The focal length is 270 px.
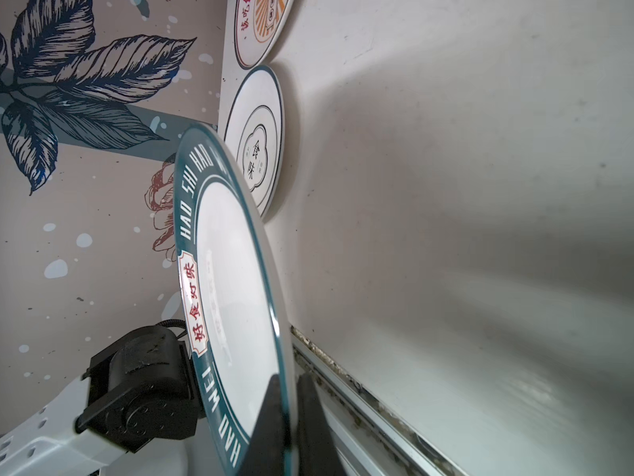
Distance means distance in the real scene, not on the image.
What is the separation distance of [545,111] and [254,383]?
16.9 centimetres

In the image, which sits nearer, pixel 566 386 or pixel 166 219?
pixel 566 386

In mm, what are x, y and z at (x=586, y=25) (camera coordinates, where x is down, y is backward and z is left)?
(-72, -106, -96)

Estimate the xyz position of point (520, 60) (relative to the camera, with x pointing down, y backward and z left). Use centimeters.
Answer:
(-7.0, -12.0, -8.4)

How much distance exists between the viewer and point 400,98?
0.166m

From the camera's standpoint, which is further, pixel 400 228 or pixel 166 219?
pixel 166 219

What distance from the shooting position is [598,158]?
10.3cm

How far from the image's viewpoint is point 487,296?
5.06 inches

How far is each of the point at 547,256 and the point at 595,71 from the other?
0.206 feet

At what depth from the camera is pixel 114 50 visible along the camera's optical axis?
0.419m

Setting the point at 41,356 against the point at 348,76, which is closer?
the point at 348,76

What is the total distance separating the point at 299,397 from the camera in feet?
0.265

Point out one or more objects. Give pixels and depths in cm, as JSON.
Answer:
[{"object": "green-lettered plate", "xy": [233, 289], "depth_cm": 15.0}]

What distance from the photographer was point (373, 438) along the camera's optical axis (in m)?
0.189

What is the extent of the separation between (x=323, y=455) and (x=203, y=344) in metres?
0.159

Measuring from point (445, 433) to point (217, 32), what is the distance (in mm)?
657

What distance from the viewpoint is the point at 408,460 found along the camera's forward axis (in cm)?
16.7

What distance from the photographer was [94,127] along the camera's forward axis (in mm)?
419
